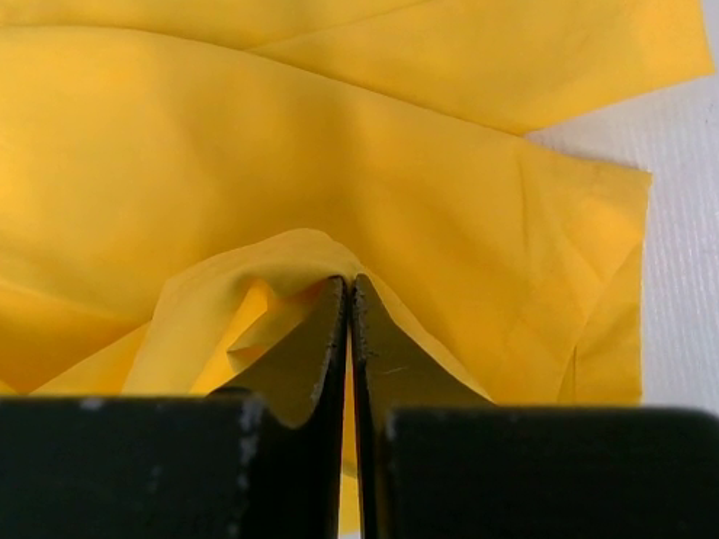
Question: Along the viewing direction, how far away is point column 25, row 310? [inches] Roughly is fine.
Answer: Roughly 10 in.

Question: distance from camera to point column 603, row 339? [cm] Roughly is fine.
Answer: I'd say 25 cm.

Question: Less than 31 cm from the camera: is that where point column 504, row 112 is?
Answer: yep

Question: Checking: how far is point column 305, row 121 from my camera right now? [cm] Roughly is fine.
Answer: The depth is 23 cm.

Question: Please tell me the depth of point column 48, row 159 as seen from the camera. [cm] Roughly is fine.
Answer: About 24 cm from the camera.

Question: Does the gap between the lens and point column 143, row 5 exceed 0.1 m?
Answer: yep

